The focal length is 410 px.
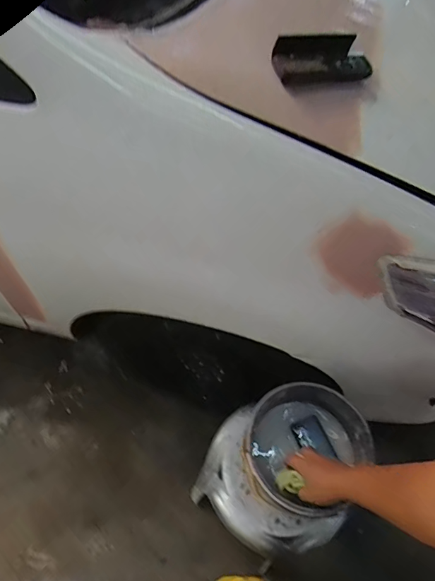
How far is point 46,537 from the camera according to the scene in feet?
4.16

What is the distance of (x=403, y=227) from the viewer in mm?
693

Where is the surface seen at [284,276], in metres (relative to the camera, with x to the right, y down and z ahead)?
(0.123, -0.025, 0.759)

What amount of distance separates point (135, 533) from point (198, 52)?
52.14 inches

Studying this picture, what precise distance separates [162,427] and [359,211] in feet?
3.67

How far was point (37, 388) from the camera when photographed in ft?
5.13

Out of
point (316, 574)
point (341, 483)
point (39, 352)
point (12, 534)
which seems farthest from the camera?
point (39, 352)

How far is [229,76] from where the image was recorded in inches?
24.29

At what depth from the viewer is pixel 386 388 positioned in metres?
1.00

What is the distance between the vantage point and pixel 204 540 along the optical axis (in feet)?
4.54

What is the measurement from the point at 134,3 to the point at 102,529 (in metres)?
1.39

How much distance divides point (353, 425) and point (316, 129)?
0.55 meters

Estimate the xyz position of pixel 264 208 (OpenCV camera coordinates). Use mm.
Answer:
(79, -138, 693)

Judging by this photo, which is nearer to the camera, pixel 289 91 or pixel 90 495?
pixel 289 91

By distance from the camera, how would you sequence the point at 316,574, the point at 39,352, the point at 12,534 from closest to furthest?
the point at 316,574
the point at 12,534
the point at 39,352

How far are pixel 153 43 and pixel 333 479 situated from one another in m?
0.70

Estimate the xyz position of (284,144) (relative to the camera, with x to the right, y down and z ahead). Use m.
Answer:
(0.097, -0.209, 0.592)

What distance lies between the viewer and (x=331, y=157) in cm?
61.5

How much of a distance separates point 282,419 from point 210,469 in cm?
27.4

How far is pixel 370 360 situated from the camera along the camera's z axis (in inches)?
32.84

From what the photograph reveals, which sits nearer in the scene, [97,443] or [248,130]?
[248,130]

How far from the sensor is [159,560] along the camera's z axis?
1.26 metres
